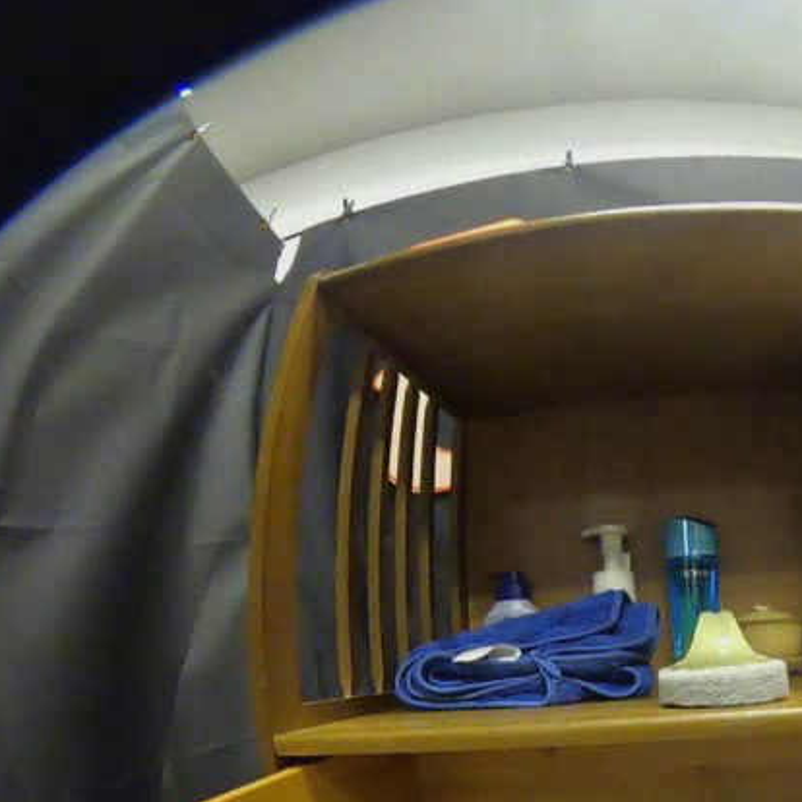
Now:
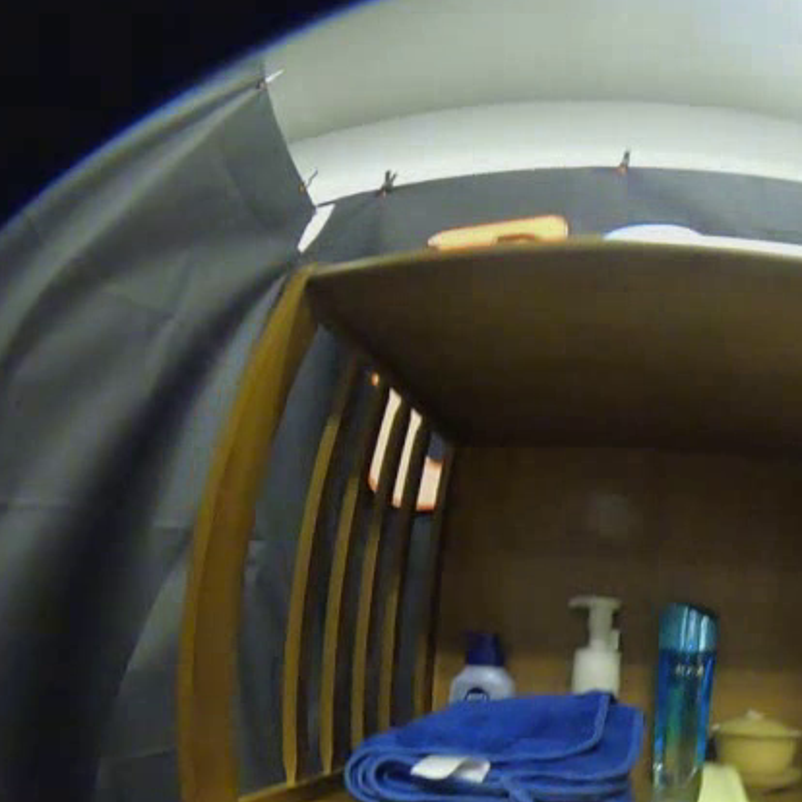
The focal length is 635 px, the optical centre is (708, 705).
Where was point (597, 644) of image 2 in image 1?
[611, 564]
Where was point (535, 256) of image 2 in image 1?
[496, 239]
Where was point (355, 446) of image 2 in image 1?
[375, 423]
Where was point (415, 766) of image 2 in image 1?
[455, 657]
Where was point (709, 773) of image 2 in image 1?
[707, 616]
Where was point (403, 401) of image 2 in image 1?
[411, 383]
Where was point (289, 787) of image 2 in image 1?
[347, 698]
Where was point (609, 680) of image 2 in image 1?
[623, 588]
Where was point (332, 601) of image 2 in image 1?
[371, 542]
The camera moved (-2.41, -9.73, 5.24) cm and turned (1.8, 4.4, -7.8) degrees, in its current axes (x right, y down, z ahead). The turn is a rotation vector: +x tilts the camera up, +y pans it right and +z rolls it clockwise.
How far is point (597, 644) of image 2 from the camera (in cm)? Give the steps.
Match in image 1: (611, 564)
Lens distortion: too large to triangulate
Depth ≈ 59.4 cm
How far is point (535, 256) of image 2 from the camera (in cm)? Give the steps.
Match in image 1: (496, 239)
Lens distortion: too large to triangulate
Depth ≈ 26.6 cm
